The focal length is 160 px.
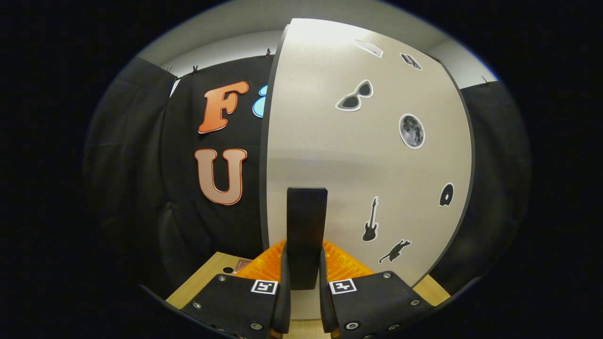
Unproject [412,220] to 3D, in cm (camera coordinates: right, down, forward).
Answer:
(14.9, 7.3, 15.3)

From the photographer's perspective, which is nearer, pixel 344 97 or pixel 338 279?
pixel 338 279

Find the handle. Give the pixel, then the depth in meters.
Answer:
(306,235), 0.117 meters

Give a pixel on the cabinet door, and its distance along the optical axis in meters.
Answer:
[367, 155], 0.149 meters

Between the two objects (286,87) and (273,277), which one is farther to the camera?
(286,87)

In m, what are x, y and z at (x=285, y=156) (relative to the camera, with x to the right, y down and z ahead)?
(-0.017, -0.020, 0.155)

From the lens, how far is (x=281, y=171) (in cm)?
15.6

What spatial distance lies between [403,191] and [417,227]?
0.243ft

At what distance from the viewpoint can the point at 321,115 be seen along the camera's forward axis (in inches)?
5.80

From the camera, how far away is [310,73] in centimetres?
14.1

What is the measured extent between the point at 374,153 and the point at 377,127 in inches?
1.30

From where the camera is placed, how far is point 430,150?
0.140 meters

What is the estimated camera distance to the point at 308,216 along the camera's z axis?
115 mm

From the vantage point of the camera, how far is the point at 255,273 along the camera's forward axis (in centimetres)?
8.2

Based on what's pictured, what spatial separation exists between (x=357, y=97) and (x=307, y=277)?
22.5cm

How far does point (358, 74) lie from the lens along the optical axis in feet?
0.448

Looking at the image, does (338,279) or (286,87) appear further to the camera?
(286,87)

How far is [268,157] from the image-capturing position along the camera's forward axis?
0.156 metres

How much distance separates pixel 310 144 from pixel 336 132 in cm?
3.1
